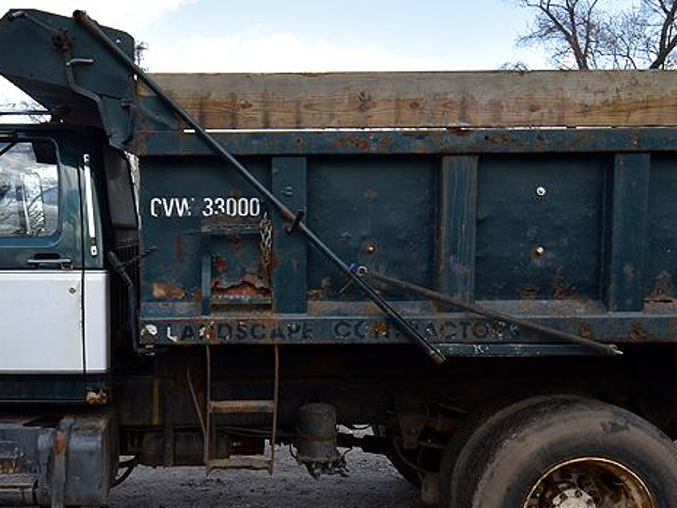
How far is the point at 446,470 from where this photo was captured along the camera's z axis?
4.63 m

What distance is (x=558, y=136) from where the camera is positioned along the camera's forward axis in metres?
4.12

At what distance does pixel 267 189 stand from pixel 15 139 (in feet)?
4.37

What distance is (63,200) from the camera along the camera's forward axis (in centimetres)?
425

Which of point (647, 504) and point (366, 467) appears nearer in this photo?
point (647, 504)

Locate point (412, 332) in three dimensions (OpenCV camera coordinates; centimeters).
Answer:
(32, 35, 406)

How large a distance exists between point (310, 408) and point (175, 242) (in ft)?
3.85

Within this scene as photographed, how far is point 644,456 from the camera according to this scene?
426 cm

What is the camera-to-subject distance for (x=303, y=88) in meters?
4.16

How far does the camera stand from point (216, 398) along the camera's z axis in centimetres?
462

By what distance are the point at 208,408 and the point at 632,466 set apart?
1.98 metres

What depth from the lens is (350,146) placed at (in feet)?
13.2

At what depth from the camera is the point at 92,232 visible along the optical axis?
13.9 feet

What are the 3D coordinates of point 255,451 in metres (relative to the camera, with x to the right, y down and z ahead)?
(-0.46, 1.08, 4.81)

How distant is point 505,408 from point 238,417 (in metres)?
1.35

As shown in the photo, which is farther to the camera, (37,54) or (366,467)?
(366,467)

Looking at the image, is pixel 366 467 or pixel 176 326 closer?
pixel 176 326

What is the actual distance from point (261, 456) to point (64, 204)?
1.71 metres

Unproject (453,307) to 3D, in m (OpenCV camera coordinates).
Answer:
(0.51, 0.25, 4.16)

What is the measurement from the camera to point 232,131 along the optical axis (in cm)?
401

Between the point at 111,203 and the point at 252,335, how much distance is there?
3.45 ft
